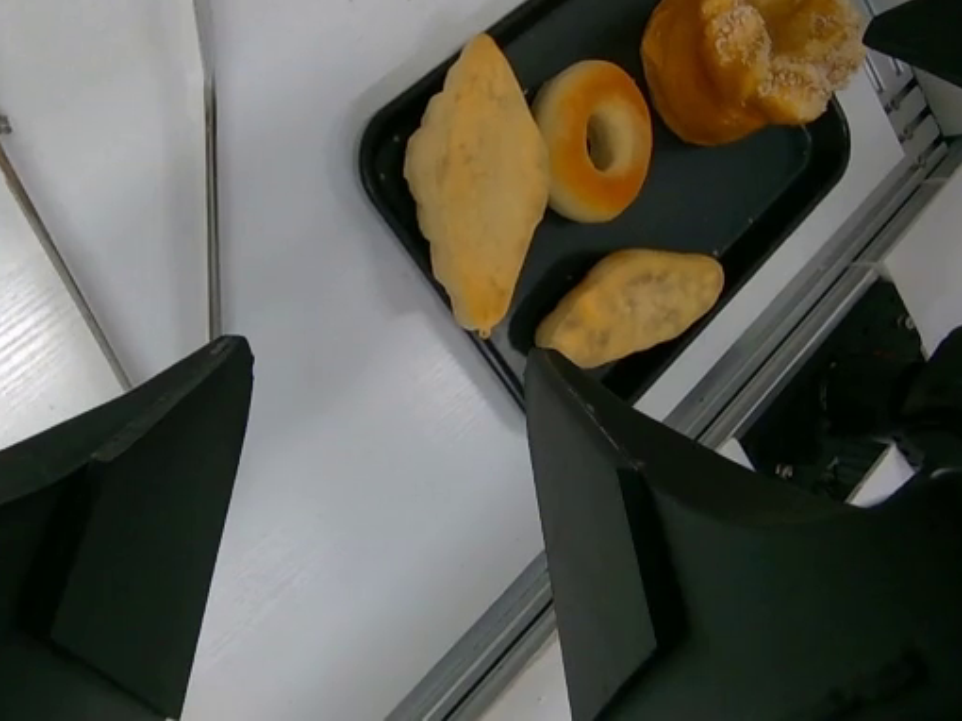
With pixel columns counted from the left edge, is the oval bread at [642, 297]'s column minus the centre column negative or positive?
positive

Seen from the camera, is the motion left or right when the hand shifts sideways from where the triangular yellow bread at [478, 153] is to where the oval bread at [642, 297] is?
right

